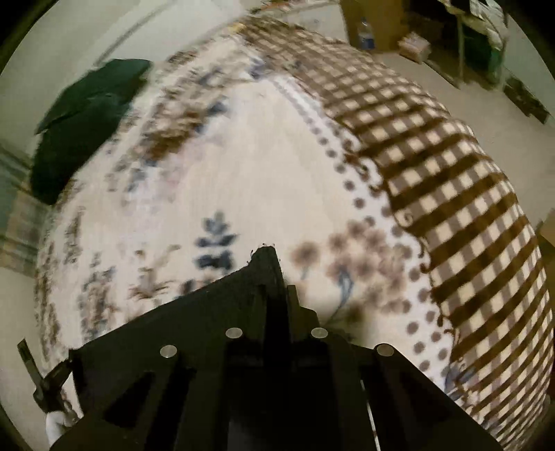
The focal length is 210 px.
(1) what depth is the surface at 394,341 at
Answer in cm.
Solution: The surface at 394,341 sits about 14.6 cm away.
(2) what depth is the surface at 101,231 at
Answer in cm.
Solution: The surface at 101,231 sits about 35.6 cm away.
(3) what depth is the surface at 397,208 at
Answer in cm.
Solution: The surface at 397,208 sits about 17.5 cm away.
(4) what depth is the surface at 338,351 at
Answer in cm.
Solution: The surface at 338,351 sits about 6.9 cm away.
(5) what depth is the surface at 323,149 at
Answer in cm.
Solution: The surface at 323,149 sits about 22.1 cm away.
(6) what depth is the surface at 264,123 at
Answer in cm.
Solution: The surface at 264,123 sits about 26.9 cm away.
